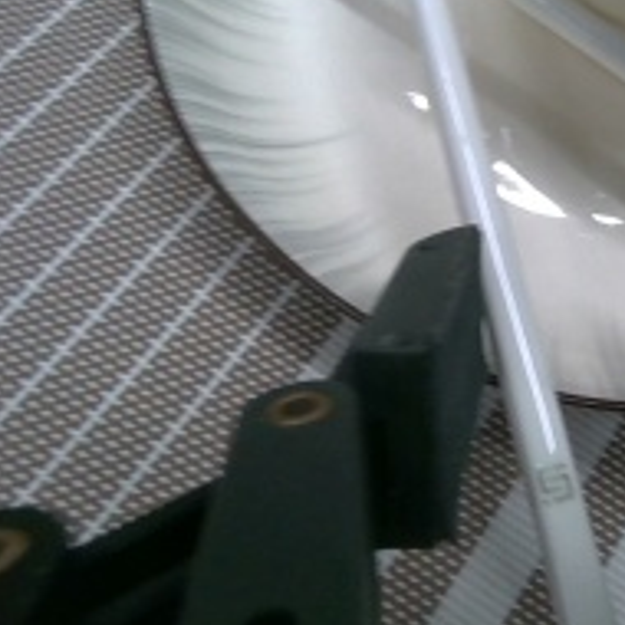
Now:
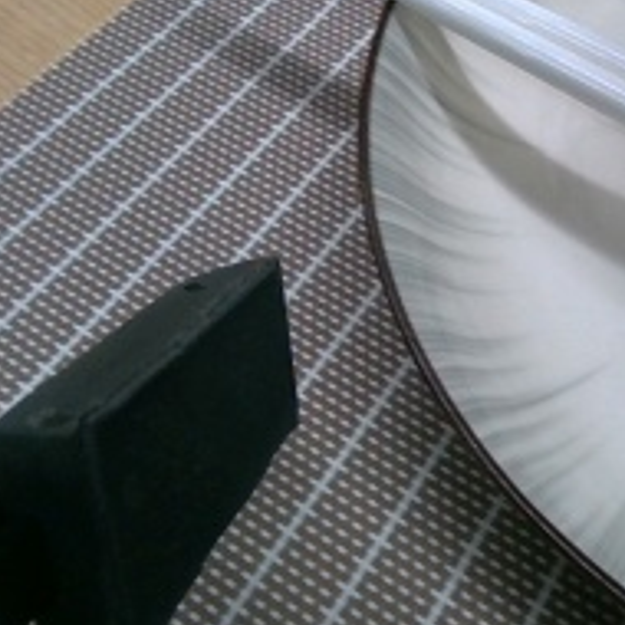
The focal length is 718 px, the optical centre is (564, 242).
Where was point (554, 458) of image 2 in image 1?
[283, 184]
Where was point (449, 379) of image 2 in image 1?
[192, 110]
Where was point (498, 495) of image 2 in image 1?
[263, 226]
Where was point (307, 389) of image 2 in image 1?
[112, 134]
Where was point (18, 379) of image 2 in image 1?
out of view
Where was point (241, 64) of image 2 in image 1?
out of view
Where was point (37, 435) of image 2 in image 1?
on the gripper
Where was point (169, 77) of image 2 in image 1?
out of view
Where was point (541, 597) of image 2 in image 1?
[286, 298]
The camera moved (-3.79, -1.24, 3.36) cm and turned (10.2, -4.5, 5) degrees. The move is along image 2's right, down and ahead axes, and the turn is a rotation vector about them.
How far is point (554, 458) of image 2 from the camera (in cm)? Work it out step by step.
Match in image 1: (283, 184)
Lens distortion: small
Without the rotation = (283, 184) rotated by (-10.2, 4.5, -5) degrees = (347, 334)
Shift in x = 347 - 554 = -207 px
Pixels from centre = 347 - 564 = -217 px
Depth = (focal length * move right - pixels from centre * move ahead) / shift = (718 * (-3.79) - (-217) * 3.36) / (-207) = (-2721.22 - (-729.12)) / (-207) = -1992.1 / (-207) = 9.6 cm
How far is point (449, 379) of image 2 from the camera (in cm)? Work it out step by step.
Match in image 1: (192, 110)
Lens distortion: small
Without the rotation = (192, 110) rotated by (-10.2, 4.5, -5) degrees = (261, 270)
Shift in x = 261 - 449 = -188 px
Pixels from centre = 261 - 564 = -303 px
Depth = (focal length * move right - pixels from centre * move ahead) / shift = (718 * (-3.79) - (-303) * 3.36) / (-188) = (-2721.22 - (-1018.08)) / (-188) = -1703.14 / (-188) = 9.1 cm
